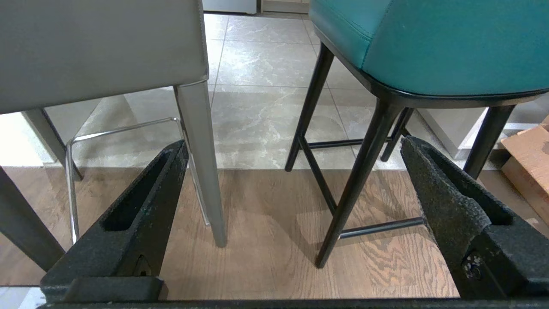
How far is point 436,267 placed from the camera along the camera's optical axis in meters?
0.768

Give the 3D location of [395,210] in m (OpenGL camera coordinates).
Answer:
(0.393, -0.178, -0.894)

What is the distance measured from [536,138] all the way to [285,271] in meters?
0.924

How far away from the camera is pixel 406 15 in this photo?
0.328 metres

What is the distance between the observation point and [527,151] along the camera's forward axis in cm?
89.0

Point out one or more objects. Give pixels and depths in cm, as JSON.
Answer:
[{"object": "cardboard box", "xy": [530, 167], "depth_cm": 86.1}, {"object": "teal stool leg", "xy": [356, 184], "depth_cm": 55.2}, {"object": "grey leg", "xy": [203, 159], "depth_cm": 52.5}]

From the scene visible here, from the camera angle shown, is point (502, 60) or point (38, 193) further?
point (38, 193)

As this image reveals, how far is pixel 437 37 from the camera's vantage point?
1.070ft

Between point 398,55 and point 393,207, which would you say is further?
point 393,207

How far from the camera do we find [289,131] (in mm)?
1146

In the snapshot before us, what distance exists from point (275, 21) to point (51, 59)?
1.989 meters

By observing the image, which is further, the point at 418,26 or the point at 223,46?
the point at 223,46

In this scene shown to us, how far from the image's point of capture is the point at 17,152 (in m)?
0.956

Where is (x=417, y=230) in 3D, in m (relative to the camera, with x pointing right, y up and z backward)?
(0.439, -0.233, -0.844)

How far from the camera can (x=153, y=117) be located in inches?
45.35

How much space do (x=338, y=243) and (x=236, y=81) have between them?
0.965 m

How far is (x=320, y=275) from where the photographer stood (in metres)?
0.732

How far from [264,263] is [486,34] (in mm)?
670
